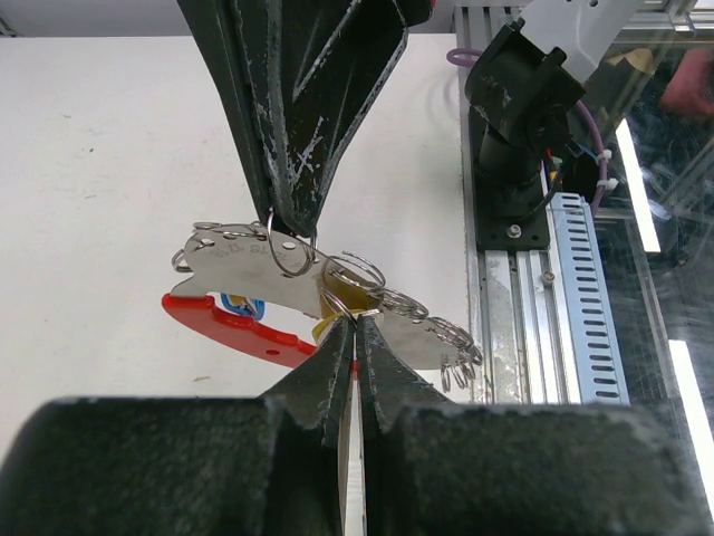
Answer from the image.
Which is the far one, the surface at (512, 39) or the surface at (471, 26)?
The surface at (471, 26) is deeper.
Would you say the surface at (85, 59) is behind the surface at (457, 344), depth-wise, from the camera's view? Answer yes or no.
yes
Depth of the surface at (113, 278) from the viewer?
Depth: 436 mm.
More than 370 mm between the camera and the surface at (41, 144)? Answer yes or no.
yes
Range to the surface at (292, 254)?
Estimated at 136 mm.
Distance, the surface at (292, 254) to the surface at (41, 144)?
Approximately 563 mm.
